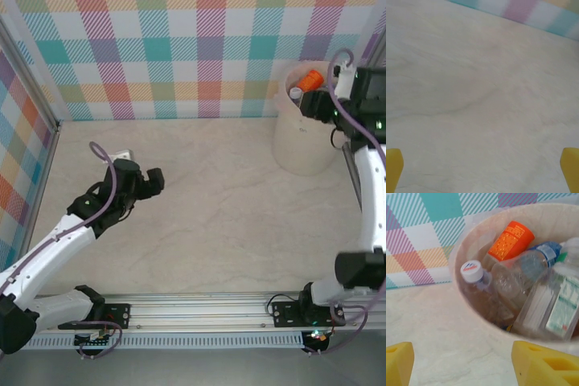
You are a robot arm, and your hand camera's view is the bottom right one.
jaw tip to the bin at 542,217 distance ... 0.32 meters.
